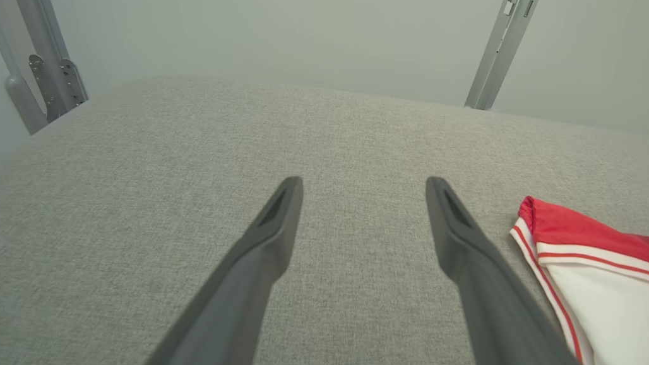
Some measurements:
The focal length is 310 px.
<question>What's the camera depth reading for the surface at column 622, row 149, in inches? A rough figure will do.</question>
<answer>15 inches.</answer>
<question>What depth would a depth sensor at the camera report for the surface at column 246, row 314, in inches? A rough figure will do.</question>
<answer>3 inches.</answer>
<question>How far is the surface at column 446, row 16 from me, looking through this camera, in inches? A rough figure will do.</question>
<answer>25 inches.</answer>
